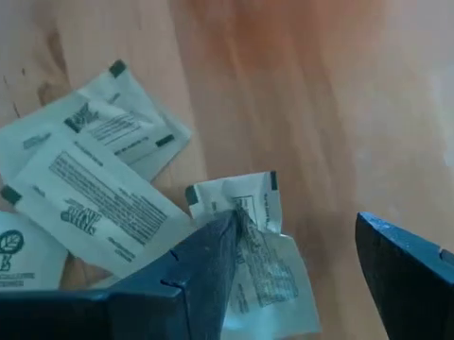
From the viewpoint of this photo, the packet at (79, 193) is 11 cm away.
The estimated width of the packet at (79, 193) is 4 cm.
